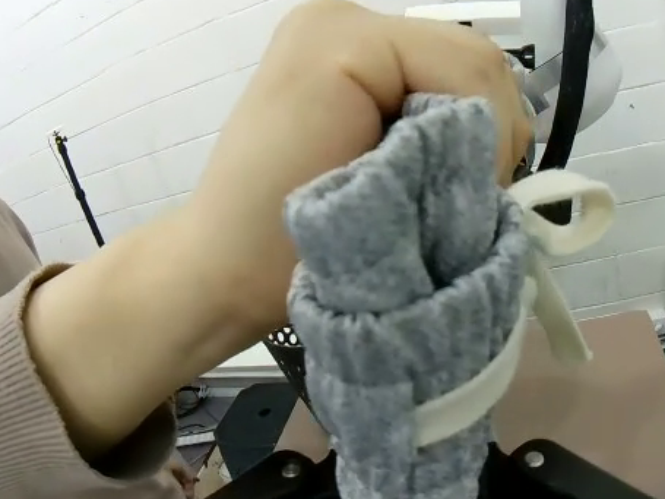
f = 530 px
what depth is the surface at (599, 19) at
Answer:
~1.32 meters
Now determine: the surface at (107, 32) or the surface at (120, 190), which is farther from the camera?
Answer:
the surface at (120, 190)
The surface at (25, 81) or the surface at (164, 9), which one's closer?
Answer:
the surface at (164, 9)
How far away from the viewer does the surface at (637, 335) sit?
Answer:
~0.71 meters
